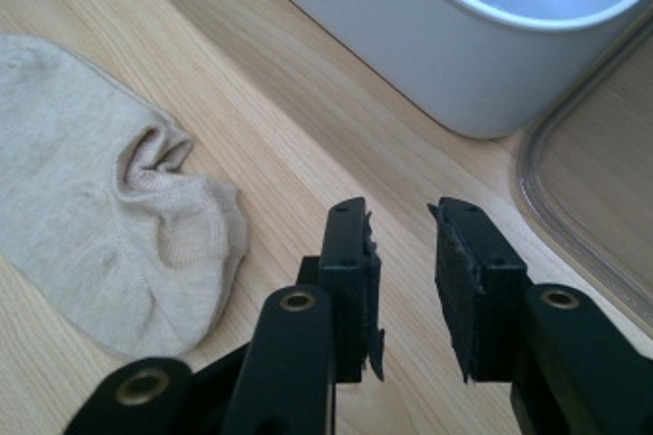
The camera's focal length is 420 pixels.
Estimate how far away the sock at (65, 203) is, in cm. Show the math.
True size ~ 9.0 cm
Edges: (9, 260), (159, 110)
Size in the image = sqrt((159 - 9)**2 + (260 - 110)**2) = 212 px
Distance from the camera = focal length * true size / size in the image = 420 * 9.0 / 212 = 17.8 cm
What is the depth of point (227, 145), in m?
0.19
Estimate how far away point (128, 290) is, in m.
0.17
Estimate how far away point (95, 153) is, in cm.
19.3
